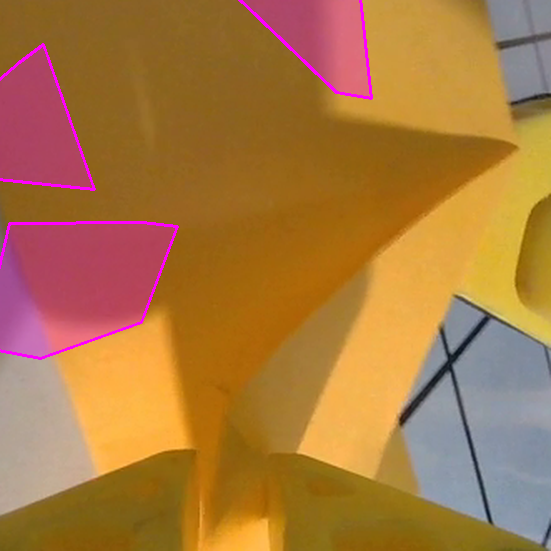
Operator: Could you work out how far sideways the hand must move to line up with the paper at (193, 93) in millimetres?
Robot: 8 millimeters left
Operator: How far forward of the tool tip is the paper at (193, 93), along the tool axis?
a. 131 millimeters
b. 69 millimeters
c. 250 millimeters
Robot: b
